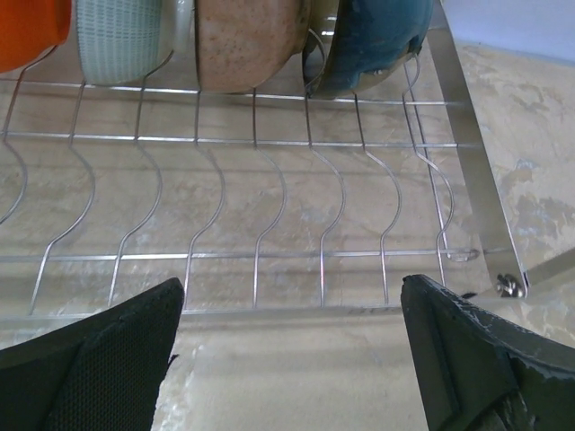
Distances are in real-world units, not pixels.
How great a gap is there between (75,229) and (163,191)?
0.207 ft

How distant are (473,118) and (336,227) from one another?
0.402 feet

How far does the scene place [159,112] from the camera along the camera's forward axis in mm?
322

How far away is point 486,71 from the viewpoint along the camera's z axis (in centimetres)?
37.8

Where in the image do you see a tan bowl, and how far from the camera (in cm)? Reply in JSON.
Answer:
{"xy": [246, 41], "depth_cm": 21.3}

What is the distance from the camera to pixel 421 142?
0.334 m

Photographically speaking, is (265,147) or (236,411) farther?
(265,147)

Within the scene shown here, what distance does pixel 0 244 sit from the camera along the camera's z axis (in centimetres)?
26.8

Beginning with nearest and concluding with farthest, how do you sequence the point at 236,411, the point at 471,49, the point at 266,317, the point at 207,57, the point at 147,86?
the point at 207,57 → the point at 236,411 → the point at 266,317 → the point at 147,86 → the point at 471,49

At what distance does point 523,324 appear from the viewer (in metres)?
0.272

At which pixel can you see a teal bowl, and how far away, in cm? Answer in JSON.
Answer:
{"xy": [376, 36], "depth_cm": 21.9}

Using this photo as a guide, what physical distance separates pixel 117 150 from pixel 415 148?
0.793 ft

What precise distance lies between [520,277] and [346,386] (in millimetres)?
127

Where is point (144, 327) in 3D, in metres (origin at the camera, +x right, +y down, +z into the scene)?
(-0.041, 0.032, 0.114)

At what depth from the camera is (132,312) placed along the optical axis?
108 mm

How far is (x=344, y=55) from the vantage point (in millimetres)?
223

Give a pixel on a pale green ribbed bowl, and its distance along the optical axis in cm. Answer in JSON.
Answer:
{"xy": [120, 41], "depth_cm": 22.7}

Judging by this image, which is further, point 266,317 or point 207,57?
point 266,317

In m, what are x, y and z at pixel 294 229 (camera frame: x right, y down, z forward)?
(0.006, 0.010, 0.289)

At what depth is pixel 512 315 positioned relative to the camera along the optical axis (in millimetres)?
274
